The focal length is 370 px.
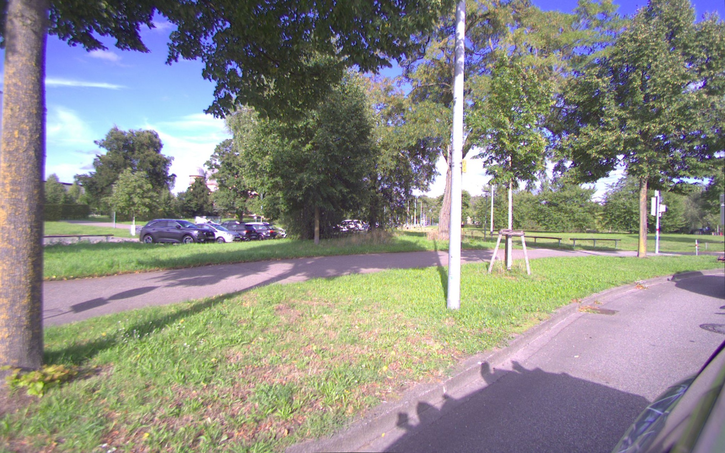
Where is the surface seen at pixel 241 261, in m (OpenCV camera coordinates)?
(-3.58, 1.18, 11.55)

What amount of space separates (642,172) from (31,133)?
17.5m

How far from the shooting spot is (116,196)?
34127 mm

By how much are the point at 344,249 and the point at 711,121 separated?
1515cm

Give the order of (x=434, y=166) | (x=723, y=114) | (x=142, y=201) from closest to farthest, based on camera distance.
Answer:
(x=723, y=114)
(x=434, y=166)
(x=142, y=201)

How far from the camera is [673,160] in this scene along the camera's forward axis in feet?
53.0

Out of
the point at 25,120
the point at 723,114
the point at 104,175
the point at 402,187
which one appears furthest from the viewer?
the point at 104,175

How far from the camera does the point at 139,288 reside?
7.39 m

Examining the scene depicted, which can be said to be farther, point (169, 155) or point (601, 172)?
point (169, 155)

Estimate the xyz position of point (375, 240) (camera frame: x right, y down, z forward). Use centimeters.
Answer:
(94, 90, 1962)

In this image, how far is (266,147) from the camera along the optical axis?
51.2 ft

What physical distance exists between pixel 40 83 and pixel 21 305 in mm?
4386

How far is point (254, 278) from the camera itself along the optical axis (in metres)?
8.74

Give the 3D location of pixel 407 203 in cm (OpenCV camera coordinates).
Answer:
(380, -136, 2876)

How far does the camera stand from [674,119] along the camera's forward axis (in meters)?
12.8

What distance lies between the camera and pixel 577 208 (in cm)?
5673

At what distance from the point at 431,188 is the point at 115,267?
25740 millimetres

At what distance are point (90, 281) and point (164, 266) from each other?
1.97 metres

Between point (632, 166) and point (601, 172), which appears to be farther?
point (601, 172)

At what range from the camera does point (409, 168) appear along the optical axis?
25.5 meters

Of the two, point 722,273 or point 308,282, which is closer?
point 308,282

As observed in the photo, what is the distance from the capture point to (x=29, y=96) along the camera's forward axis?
10.6 ft

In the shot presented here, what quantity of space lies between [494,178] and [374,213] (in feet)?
68.5
